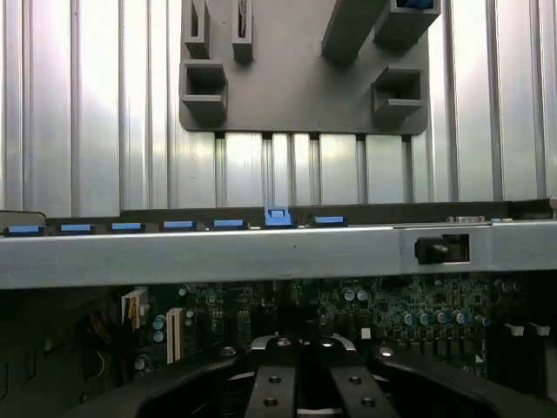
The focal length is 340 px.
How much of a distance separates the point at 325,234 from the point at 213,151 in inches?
7.50

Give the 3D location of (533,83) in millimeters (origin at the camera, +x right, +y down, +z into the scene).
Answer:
(225, -115, 299)

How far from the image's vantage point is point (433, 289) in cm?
26.8

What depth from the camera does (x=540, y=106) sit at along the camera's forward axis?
0.298m

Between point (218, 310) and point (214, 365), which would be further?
point (218, 310)

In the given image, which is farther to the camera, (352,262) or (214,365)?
(352,262)

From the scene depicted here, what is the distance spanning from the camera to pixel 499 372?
0.266 meters

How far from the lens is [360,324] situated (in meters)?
0.261

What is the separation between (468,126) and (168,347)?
304mm

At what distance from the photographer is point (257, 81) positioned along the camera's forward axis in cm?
28.6

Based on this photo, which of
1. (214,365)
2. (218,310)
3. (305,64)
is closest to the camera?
(214,365)

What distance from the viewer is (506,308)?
26.8cm

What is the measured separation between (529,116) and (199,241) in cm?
32.1

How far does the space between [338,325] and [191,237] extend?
18.1cm

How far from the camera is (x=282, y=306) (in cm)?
26.4

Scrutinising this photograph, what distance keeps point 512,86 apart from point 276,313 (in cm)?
28.3

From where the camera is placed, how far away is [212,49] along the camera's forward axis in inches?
11.17

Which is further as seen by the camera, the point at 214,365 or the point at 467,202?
the point at 467,202

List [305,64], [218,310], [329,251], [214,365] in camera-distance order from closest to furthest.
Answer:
[214,365], [329,251], [218,310], [305,64]

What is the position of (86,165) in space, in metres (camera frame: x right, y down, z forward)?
(-0.156, -0.039, 0.277)

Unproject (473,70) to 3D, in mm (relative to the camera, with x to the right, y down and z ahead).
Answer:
(172, -126, 298)

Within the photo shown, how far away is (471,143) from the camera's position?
0.294 meters

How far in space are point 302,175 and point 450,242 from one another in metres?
0.177
